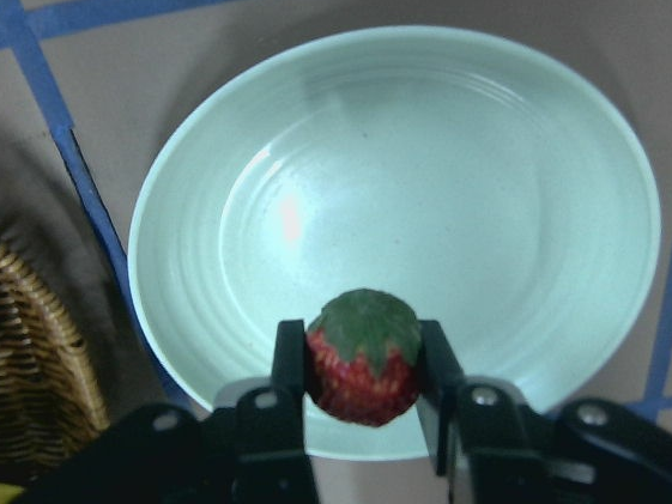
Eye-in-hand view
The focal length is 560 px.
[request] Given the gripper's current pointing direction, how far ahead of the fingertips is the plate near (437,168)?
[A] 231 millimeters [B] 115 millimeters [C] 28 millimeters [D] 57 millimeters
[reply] D
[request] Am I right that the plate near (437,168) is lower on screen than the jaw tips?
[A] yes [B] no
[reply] B
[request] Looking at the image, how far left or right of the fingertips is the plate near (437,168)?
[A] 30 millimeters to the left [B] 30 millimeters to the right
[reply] B
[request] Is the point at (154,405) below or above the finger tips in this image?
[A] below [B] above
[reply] A
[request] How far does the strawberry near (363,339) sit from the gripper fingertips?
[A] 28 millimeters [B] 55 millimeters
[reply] A
